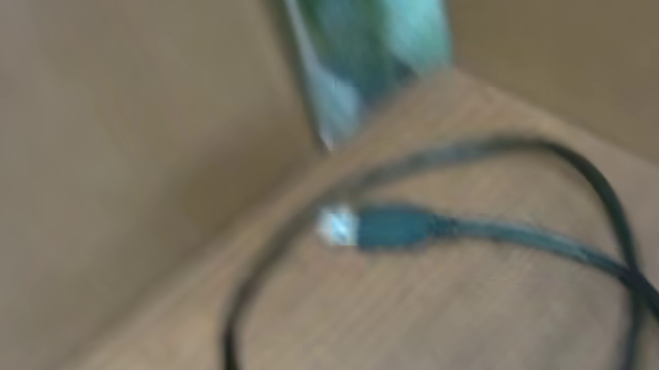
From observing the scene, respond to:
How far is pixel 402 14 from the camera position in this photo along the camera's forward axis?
0.276m

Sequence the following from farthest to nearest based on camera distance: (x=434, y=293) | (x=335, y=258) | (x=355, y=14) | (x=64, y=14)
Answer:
(x=355, y=14) > (x=335, y=258) > (x=434, y=293) > (x=64, y=14)

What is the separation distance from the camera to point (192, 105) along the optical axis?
0.733ft

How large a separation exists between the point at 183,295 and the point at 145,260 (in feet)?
0.064

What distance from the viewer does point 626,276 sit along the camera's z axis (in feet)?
0.656

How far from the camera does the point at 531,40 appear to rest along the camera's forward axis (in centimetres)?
23.1

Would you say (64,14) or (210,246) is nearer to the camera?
(64,14)

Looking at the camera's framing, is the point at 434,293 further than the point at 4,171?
Yes

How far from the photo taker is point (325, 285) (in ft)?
0.749

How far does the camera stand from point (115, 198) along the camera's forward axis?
0.724 feet

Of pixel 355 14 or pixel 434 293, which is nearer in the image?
pixel 434 293

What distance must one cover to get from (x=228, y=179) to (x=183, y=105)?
1.53 inches

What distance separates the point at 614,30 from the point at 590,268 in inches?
2.95

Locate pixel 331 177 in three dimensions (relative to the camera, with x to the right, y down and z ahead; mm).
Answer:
(1, -3, 260)

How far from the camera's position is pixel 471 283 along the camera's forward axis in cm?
21.3

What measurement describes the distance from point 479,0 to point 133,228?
0.152m

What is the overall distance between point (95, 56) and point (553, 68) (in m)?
0.156

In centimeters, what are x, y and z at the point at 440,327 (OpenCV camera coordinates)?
(3.6, 4.6, 20.6)

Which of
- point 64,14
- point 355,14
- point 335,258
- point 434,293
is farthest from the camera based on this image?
point 355,14

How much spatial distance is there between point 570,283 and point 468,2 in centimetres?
11.1

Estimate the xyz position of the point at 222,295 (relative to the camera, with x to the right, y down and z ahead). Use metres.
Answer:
(-0.039, 0.041, 0.237)

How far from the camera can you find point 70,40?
0.186 meters

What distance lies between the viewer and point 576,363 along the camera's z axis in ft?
0.616
